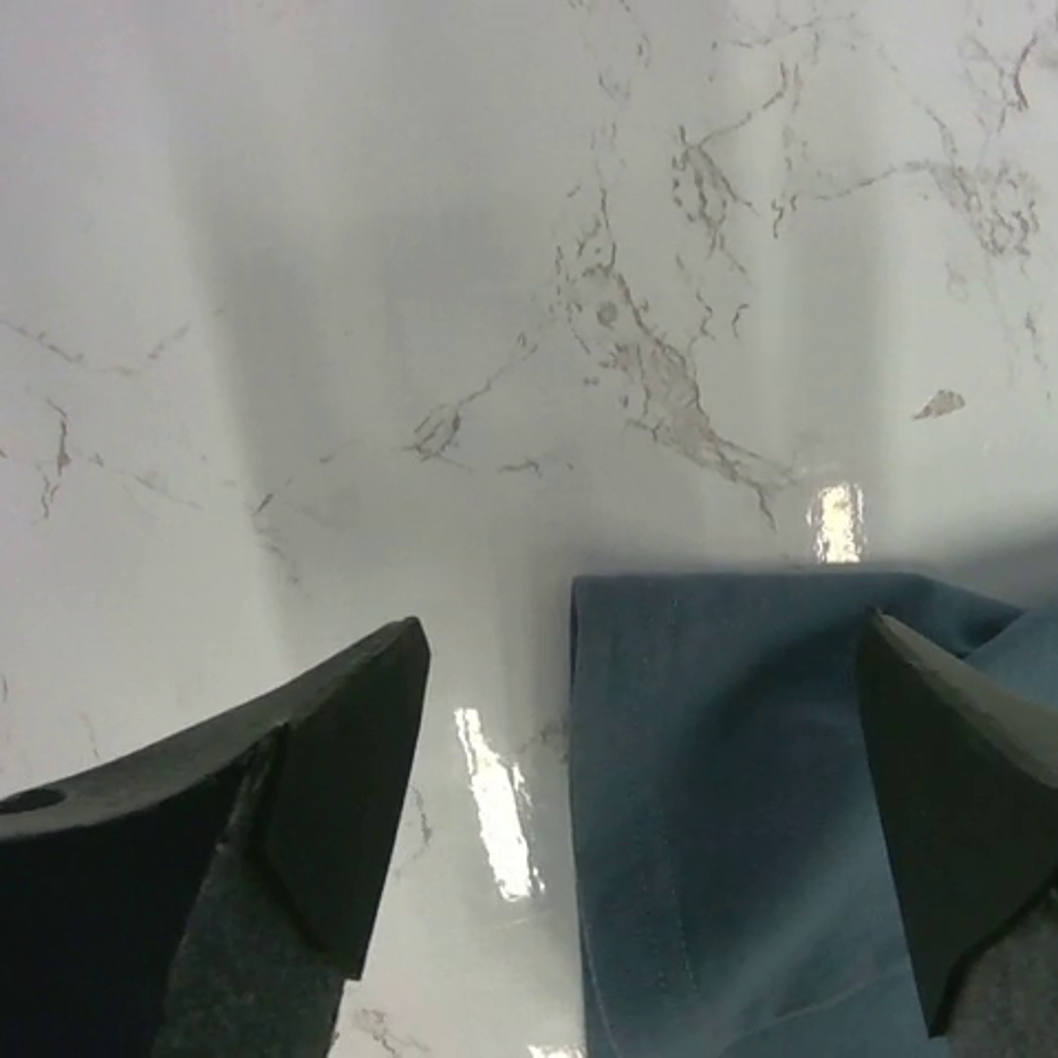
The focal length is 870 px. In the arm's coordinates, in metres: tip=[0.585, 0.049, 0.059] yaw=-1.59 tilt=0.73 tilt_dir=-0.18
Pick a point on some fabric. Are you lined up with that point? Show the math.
Fabric: pixel (737, 904)
Going straight down, the gripper lands at: (611, 587)
Gap right in the image: about 0.029 m
Gap up in the image: about -0.077 m
Image right, in the arm's axes = (cos(yaw), sin(yaw)) = (cos(-1.59), sin(-1.59)) = (-0.019, -1.000)
Image up, in the arm's axes = (-sin(yaw), cos(yaw)) = (1.000, -0.019)
Move = gap right * image right + gap up * image up = 0.029 * (-0.019, -1.000) + (-0.077) * (1.000, -0.019) = (-0.078, -0.028) m
Target = tip + move = (0.585, 0.049) + (-0.078, -0.028) = (0.507, 0.021) m
Distance to move = sqrt((-0.078)^2 + (-0.028)^2) = 0.083 m
Lined up (within 0.02 m)? 0.083 >= 0.02, so no
